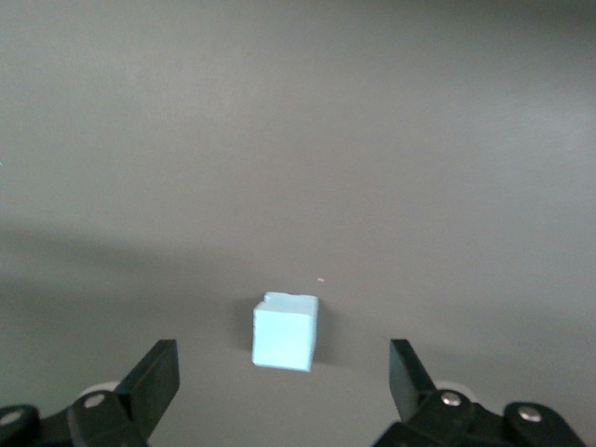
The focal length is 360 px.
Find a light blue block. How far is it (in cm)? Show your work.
Pixel: (284, 339)
Edge pixels: (280, 366), (287, 294)
Apparent span = sqrt((287 - 280)^2 + (366 - 294)^2) = 72 px
Real span ≈ 7.9 cm
Distance from the camera = focal length * real span / apparent span = 360 * 7.9 / 72 = 39.5 cm
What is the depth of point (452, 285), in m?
0.399
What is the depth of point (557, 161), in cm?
37.2
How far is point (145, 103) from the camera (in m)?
0.406
